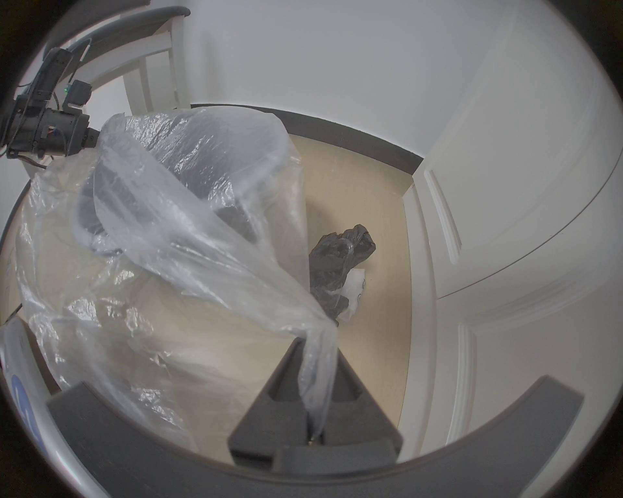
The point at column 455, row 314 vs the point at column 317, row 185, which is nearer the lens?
The point at column 455, row 314.
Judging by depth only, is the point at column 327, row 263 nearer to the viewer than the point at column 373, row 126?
Yes.
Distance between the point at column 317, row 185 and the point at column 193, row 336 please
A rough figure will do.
47 cm.
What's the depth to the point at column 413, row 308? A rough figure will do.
32 cm.
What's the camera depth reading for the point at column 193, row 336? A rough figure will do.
22 cm.
